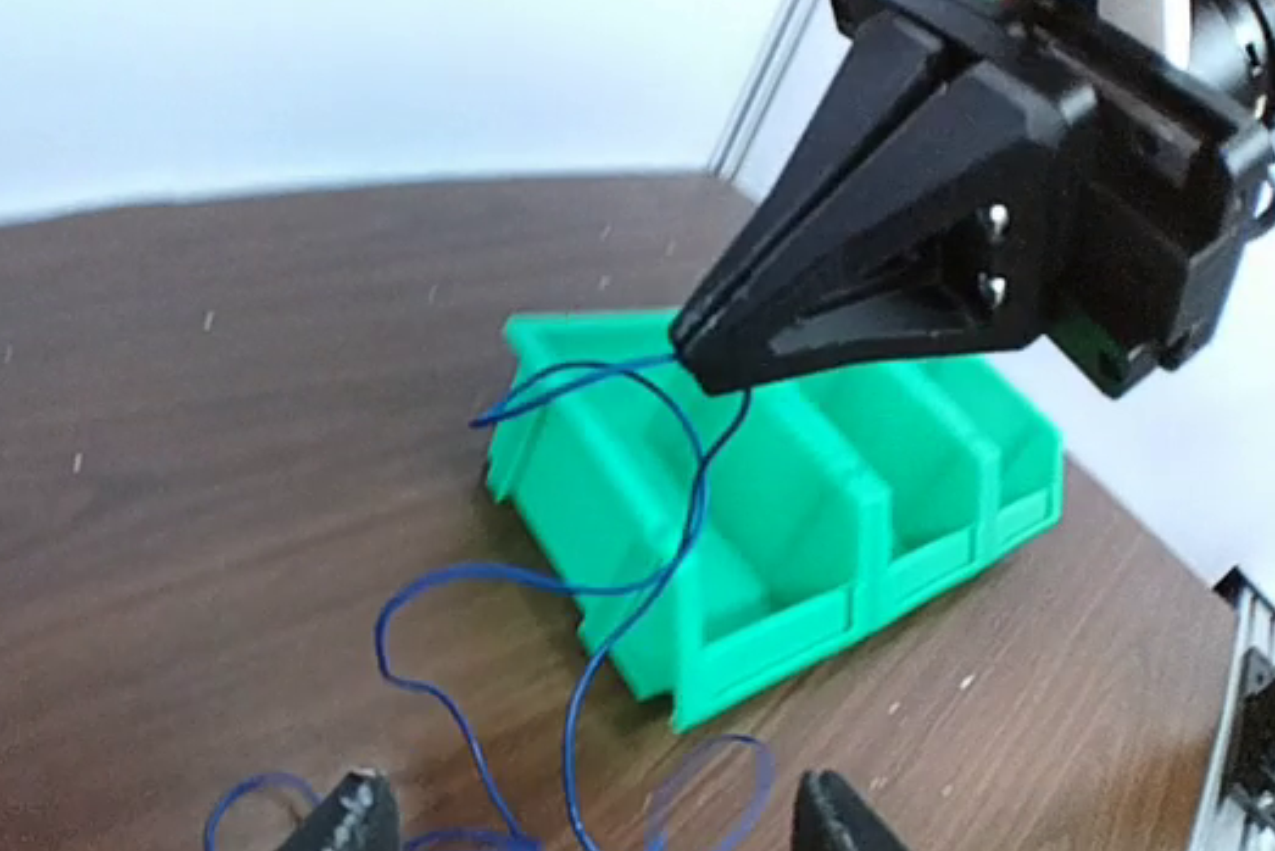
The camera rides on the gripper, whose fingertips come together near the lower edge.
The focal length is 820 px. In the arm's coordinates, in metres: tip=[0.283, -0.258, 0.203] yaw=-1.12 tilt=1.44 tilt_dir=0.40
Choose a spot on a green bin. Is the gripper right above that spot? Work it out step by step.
Green bin: pixel (871, 486)
Going straight down, the gripper lands: below the image
Error right in the image ~ 0.162 m
Error up in the image ~ 0.226 m
Image right, in the arm's axes = (cos(yaw), sin(yaw)) = (cos(-1.12), sin(-1.12)) = (0.436, -0.900)
Image up, in the arm's axes = (-sin(yaw), cos(yaw)) = (0.900, 0.436)
Move = error right * image right + error up * image up = 0.162 * (0.436, -0.900) + 0.226 * (0.900, 0.436) = (0.274, -0.047) m
New position = tip + move = (0.283, -0.258) + (0.274, -0.047) = (0.557, -0.305) m
Distance to move = sqrt(0.274**2 + (-0.047)**2) = 0.278 m
Lined up (within 0.02 m)? 0.278 >= 0.02, so no
